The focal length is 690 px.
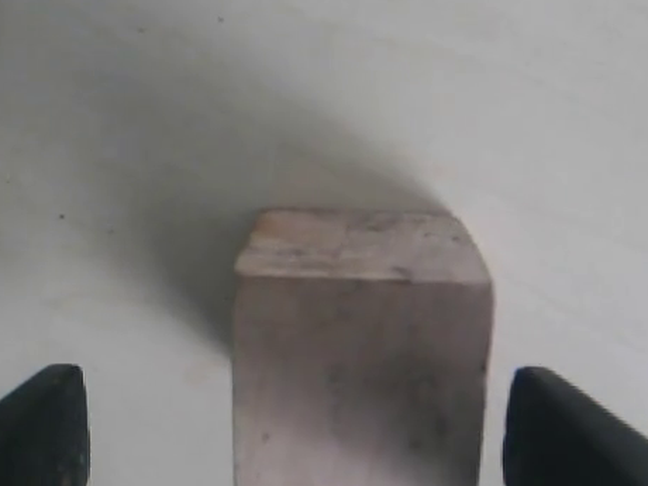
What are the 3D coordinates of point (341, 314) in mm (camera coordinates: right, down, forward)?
(3, 11, 104)

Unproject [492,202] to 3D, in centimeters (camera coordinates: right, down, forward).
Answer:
(3.3, -0.8, 13.8)

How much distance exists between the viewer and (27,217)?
144 millimetres

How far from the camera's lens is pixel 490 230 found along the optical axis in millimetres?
140

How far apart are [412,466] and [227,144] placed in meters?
0.07

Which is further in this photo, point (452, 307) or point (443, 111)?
point (443, 111)

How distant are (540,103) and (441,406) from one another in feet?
0.20

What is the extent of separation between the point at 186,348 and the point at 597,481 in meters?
0.09

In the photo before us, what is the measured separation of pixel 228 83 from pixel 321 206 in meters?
0.03

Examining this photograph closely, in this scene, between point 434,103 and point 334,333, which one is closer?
point 334,333

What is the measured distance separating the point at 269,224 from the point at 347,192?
0.72 inches

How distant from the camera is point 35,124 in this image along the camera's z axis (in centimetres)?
13.9

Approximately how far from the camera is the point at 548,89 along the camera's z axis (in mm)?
132

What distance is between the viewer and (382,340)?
4.10 inches

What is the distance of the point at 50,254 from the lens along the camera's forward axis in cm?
14.6

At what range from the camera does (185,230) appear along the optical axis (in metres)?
0.14

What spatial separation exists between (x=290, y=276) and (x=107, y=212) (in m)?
0.06

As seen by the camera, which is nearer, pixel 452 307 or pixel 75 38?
pixel 452 307

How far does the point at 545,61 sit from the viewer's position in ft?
0.43

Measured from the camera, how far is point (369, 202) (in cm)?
13.9

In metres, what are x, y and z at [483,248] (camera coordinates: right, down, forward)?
(0.032, 0.001, 0.141)
